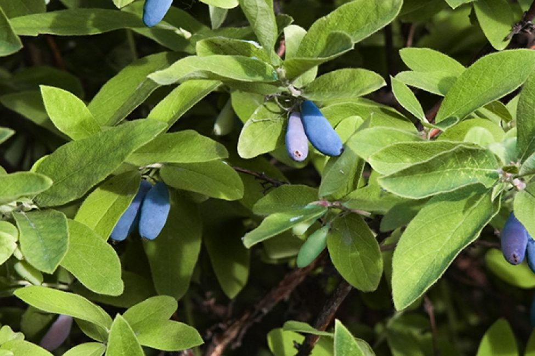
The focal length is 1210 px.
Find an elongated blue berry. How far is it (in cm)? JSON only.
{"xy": [130, 214], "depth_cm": 41.1}
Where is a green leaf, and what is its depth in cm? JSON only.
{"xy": [75, 22], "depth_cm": 45.4}
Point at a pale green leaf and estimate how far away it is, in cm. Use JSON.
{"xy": [91, 159], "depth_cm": 36.8}
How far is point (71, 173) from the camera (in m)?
0.373
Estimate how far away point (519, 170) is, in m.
0.366
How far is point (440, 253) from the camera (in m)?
0.362
